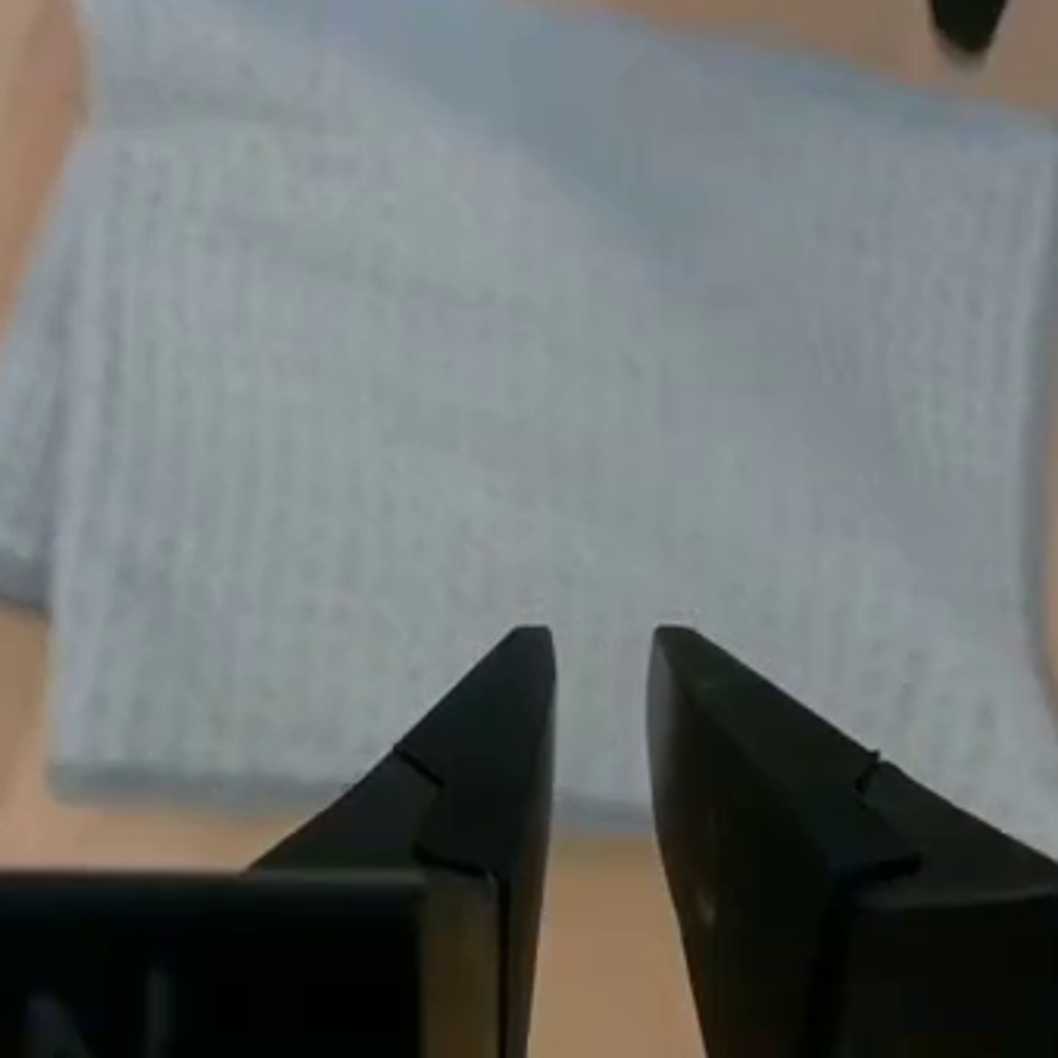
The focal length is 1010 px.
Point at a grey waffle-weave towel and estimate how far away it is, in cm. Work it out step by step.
Pixel: (541, 310)
Edge pixels: (2, 352), (1048, 424)
Size in the image = √((1048 - 2)² + (424 - 352)²) = 1048 px
Actual size ≈ 22.4 cm
Depth = focal length · actual size / size in the image = 1010 · 22.4 / 1048 = 21.6 cm
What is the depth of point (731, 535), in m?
0.211
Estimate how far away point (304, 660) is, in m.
0.198
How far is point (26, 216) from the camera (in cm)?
21.3
